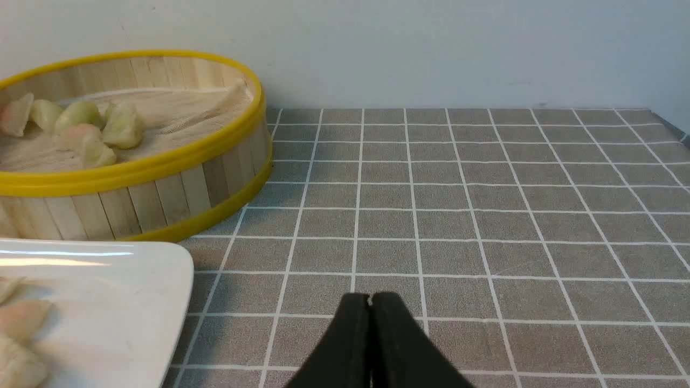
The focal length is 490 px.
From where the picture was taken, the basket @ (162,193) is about 345 mm away.
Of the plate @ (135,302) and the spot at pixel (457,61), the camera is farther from the spot at pixel (457,61).
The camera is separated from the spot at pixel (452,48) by 533 mm.
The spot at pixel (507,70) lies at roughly 549 mm from the camera.
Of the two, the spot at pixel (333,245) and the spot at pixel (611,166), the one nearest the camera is the spot at pixel (333,245).
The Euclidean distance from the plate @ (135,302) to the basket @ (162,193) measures 77 mm.
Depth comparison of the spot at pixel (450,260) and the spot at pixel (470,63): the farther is the spot at pixel (470,63).
